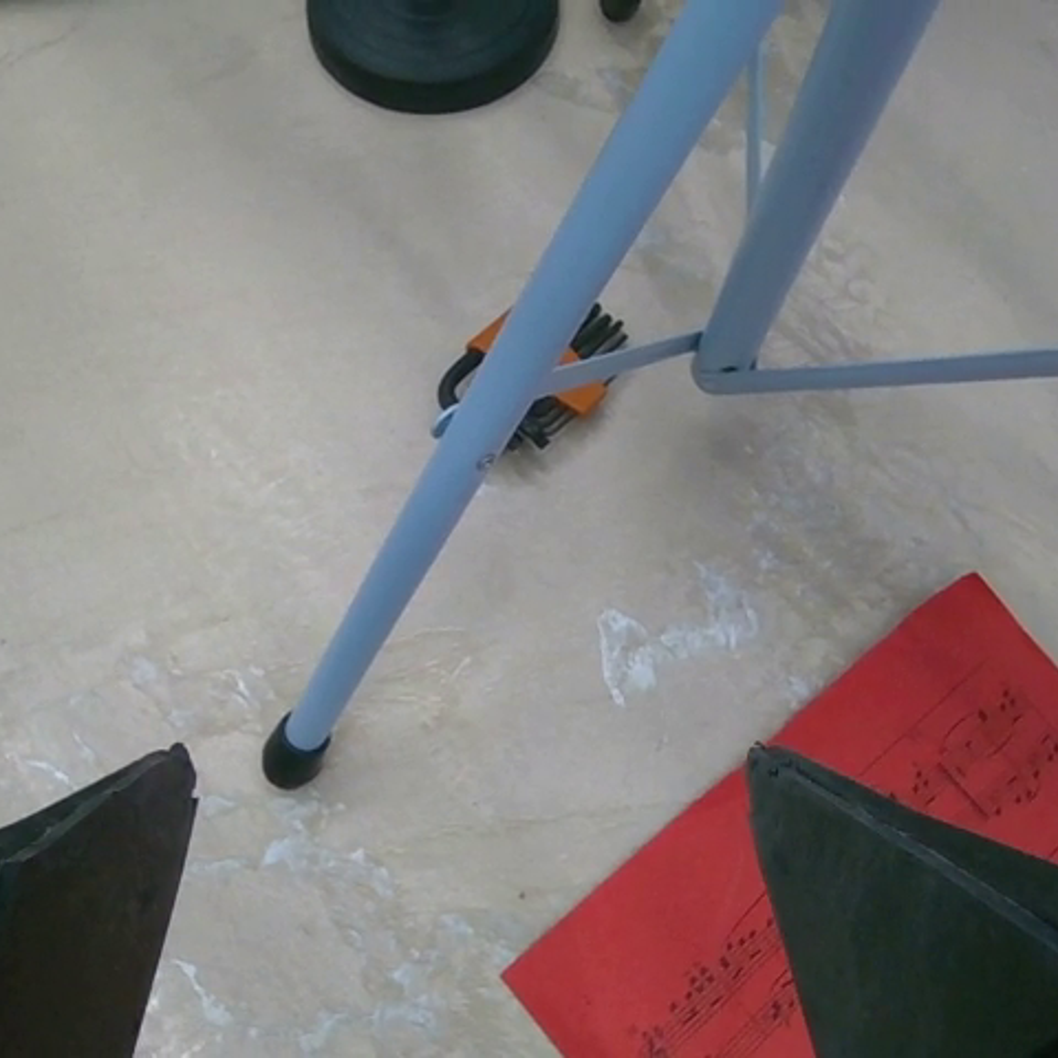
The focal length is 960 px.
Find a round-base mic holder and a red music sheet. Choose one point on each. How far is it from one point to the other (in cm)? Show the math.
Round-base mic holder: pixel (424, 56), depth: about 39.4 cm
Red music sheet: pixel (957, 721), depth: about 32.1 cm
Difference across the image: about 32.0 cm
Depth difference = 39.4 - 32.1 = 7.3 cm
Total distance = sqrt(difference across the image^2 + depth difference^2) = sqrt(32.0^2 + 7.3^2) = 32.8 cm
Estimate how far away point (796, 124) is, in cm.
21.9
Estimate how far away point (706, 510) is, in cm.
34.7
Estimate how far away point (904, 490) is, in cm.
34.9
